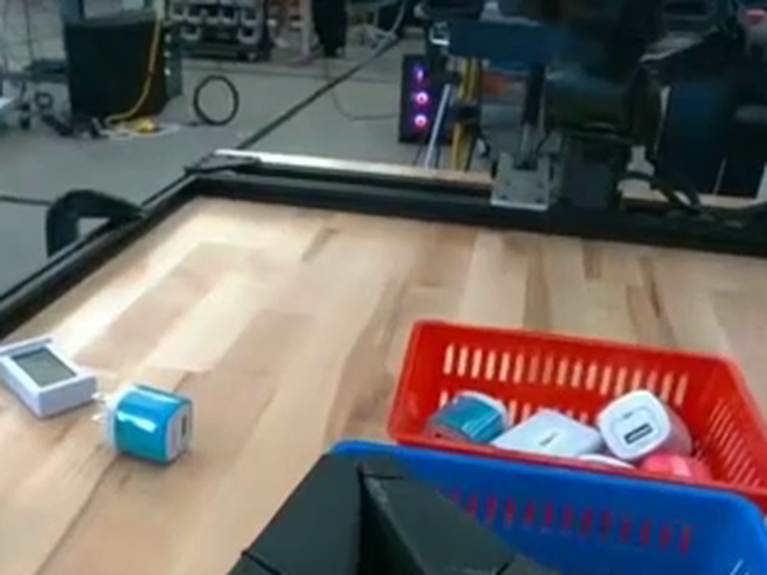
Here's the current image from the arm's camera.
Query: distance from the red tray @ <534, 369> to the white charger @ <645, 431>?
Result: About 6.2 centimeters.
